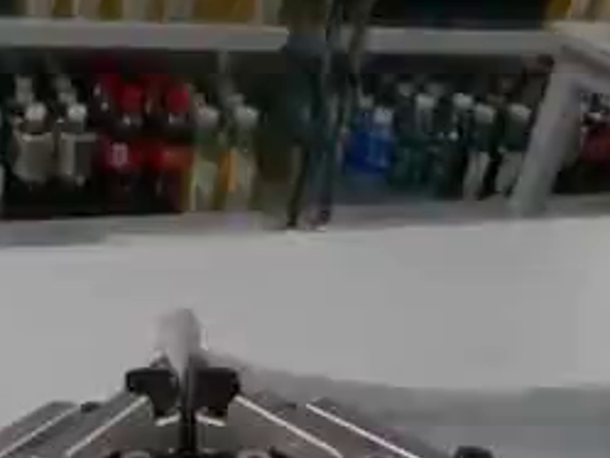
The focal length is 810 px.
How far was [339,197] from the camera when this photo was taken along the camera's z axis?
58.76 inches

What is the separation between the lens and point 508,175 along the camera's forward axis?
1.672 m

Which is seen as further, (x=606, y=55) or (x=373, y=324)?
(x=606, y=55)

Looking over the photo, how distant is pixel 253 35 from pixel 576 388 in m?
0.924

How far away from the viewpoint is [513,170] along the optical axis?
167.0 centimetres

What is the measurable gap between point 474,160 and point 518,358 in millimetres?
1164

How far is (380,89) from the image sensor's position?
157.4 cm

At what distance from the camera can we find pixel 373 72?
1.623 meters

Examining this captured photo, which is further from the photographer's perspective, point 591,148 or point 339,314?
point 591,148

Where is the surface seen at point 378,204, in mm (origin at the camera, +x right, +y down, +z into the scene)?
(127, -47, 1542)

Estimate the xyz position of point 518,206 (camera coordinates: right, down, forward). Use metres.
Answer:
(0.357, -0.041, 1.503)

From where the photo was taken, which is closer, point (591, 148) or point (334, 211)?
point (334, 211)

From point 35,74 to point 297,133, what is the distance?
1.514ft

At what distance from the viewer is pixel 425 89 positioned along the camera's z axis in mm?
1584

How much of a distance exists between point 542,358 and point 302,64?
907mm

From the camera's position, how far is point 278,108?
4.579ft

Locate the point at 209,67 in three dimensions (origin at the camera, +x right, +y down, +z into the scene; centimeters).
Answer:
(-18.0, -30.4, 150.6)

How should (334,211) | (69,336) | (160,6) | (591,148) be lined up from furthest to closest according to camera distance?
(591,148)
(334,211)
(160,6)
(69,336)

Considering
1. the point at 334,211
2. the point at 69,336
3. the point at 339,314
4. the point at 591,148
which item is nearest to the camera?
the point at 69,336

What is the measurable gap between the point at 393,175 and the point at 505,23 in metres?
0.331

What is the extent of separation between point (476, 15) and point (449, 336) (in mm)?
1130

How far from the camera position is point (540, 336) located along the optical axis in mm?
510

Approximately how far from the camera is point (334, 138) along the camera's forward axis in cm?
135.0
